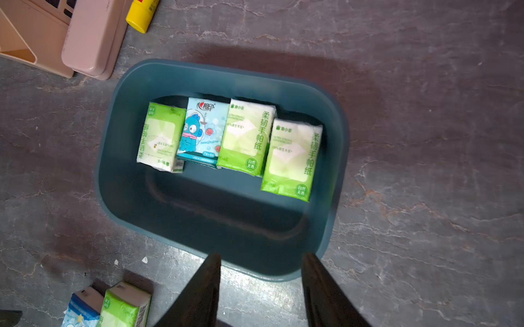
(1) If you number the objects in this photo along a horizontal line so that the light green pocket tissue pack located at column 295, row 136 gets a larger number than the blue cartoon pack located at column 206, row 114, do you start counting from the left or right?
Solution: left
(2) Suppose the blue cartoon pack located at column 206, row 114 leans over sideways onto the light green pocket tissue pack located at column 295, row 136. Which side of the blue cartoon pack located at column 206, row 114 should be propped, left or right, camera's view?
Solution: right
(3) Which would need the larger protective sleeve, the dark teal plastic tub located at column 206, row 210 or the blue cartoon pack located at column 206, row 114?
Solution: the dark teal plastic tub
